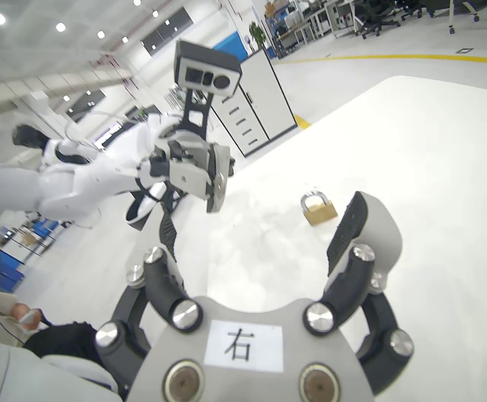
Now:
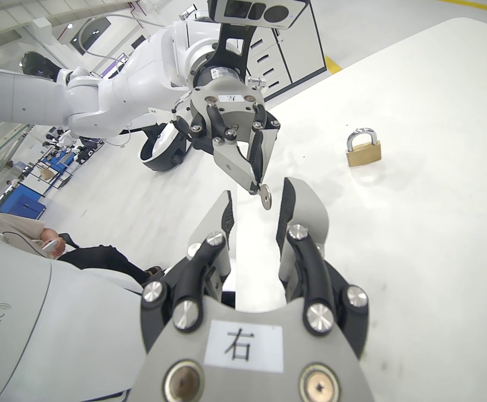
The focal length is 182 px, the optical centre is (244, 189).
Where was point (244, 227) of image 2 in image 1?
[215, 299]
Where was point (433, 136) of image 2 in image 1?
[382, 188]
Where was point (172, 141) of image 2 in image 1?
[159, 200]
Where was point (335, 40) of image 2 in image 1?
[301, 102]
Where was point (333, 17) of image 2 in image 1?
[297, 84]
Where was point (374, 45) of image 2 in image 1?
[334, 102]
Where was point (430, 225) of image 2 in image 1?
[393, 285]
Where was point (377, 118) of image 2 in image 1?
[331, 175]
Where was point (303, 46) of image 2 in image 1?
[273, 109]
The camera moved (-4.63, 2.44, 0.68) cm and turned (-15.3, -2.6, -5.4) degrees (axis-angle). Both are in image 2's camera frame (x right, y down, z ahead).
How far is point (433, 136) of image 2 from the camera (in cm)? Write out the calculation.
Match in image 1: (382, 188)
Lens distortion: too large to triangulate
Estimated depth ≈ 23.3 cm
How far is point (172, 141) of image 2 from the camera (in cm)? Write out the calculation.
Match in image 1: (159, 200)
Lens distortion: small
Without the rotation = (159, 200) rotated by (15.3, 2.6, 5.4) degrees = (169, 143)
Parallax in x = 169 − 172 = -3 px, too small to triangulate
Estimated depth ≈ 243.3 cm
